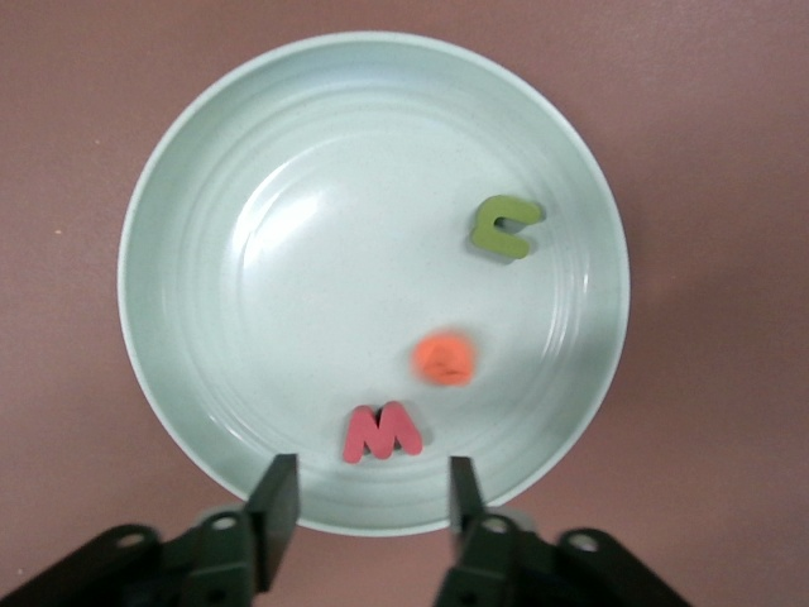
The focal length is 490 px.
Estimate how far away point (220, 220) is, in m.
0.200
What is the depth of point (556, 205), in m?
0.193
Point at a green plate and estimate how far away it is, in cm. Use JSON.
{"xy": [204, 229], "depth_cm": 20.0}
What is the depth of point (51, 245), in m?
0.214
